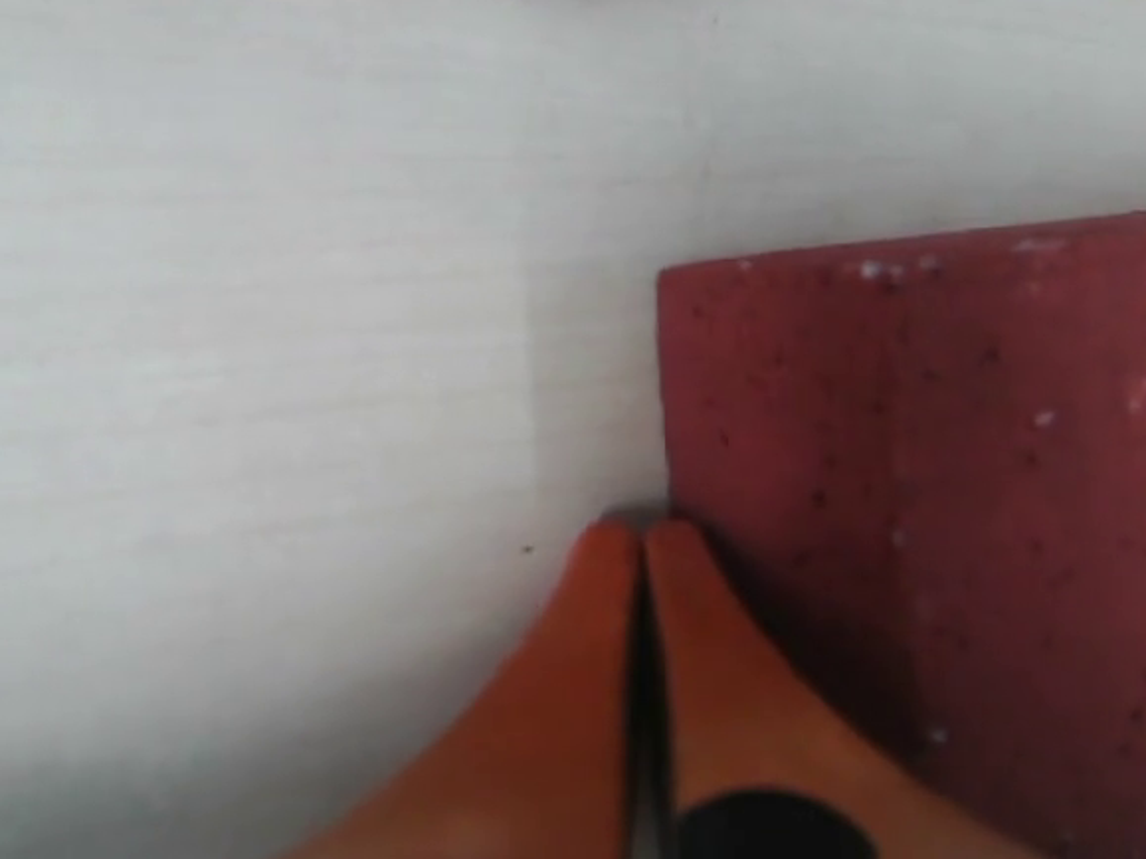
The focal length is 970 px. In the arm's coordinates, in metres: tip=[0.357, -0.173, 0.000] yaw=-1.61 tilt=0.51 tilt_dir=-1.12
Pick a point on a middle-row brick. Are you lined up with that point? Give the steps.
Middle-row brick: pixel (949, 507)
Spot straight below the gripper: (644, 601)
Error right in the image: about 0.008 m
Error up in the image: about 0.022 m
Image right, in the arm's axes = (cos(yaw), sin(yaw)) = (cos(-1.61), sin(-1.61)) = (-0.039, -0.999)
Image up, in the arm's axes = (-sin(yaw), cos(yaw)) = (0.999, -0.039)
Move = error right * image right + error up * image up = 0.008 * (-0.039, -0.999) + 0.022 * (0.999, -0.039) = (0.022, -0.009) m
New position = tip + move = (0.357, -0.173) + (0.022, -0.009) = (0.379, -0.182) m
Distance to move = sqrt(0.022^2 + (-0.009)^2) = 0.024 m
Lined up (within 0.02 m)? 0.024 >= 0.02, so no
